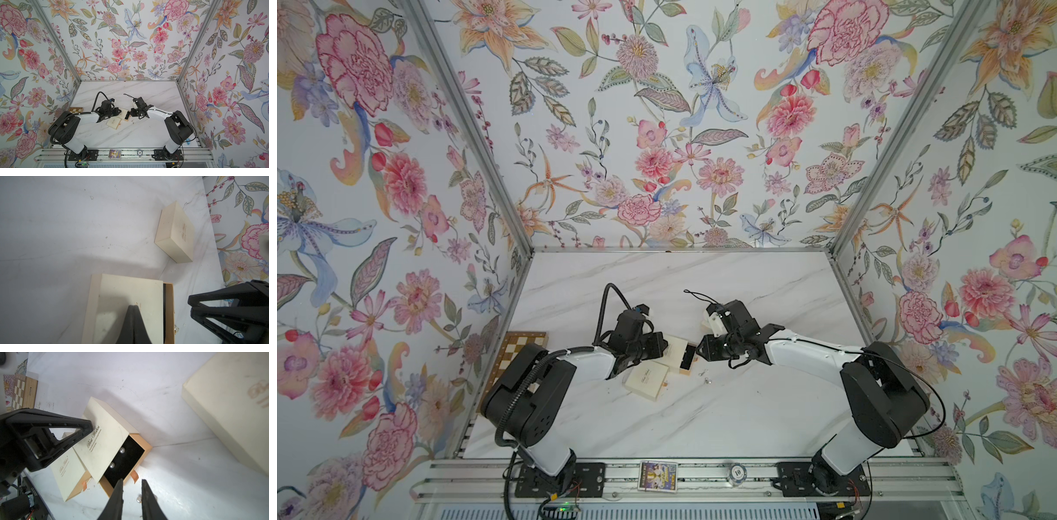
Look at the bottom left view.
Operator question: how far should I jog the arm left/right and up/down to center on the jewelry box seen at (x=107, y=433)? 3.5 centimetres left and 2.7 centimetres up, roughly.
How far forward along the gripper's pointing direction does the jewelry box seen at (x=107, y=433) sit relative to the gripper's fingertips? 5.7 centimetres more.
